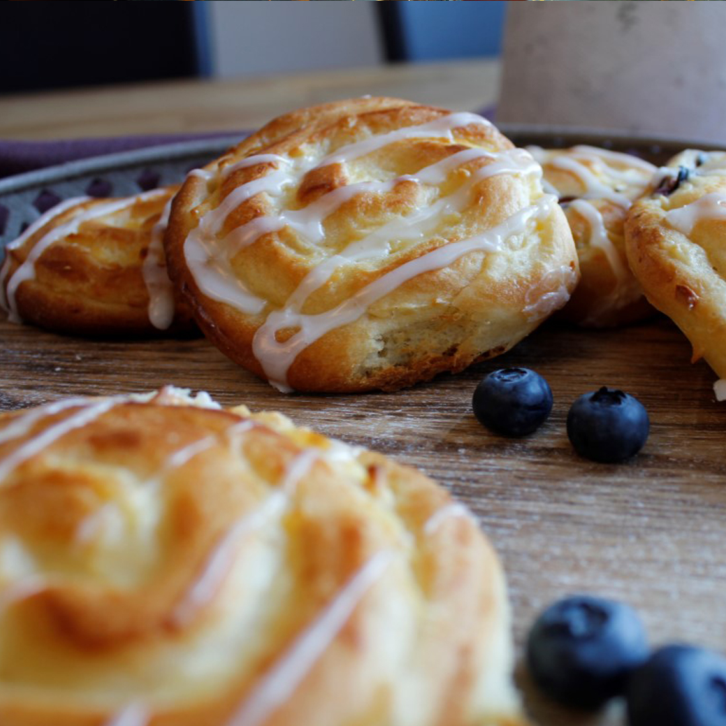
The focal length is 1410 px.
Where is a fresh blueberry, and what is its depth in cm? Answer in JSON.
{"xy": [585, 650], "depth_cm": 19.8}
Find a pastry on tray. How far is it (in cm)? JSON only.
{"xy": [368, 247], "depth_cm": 26.6}
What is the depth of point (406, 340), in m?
0.266
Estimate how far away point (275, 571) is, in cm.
19.4
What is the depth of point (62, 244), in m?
0.293
